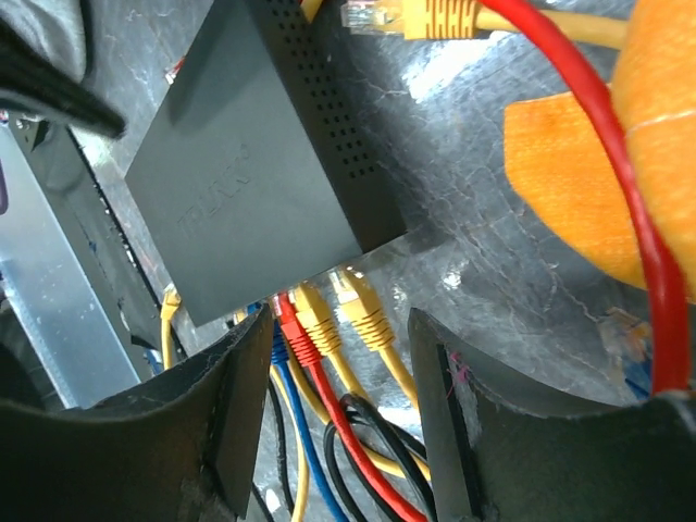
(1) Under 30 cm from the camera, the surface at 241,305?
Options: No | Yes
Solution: Yes
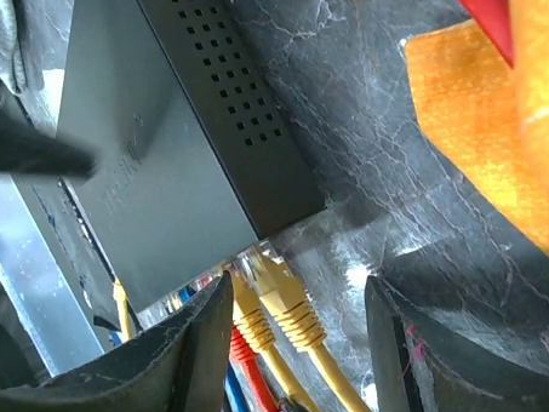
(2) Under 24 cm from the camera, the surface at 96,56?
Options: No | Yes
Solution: Yes
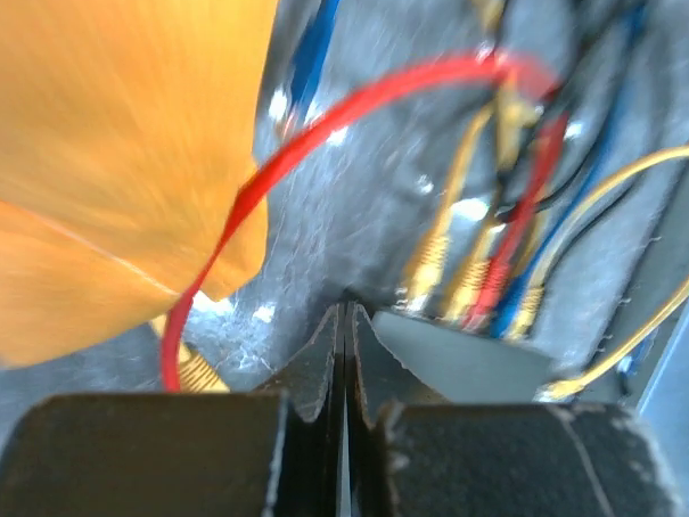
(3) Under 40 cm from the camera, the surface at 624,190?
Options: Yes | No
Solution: Yes
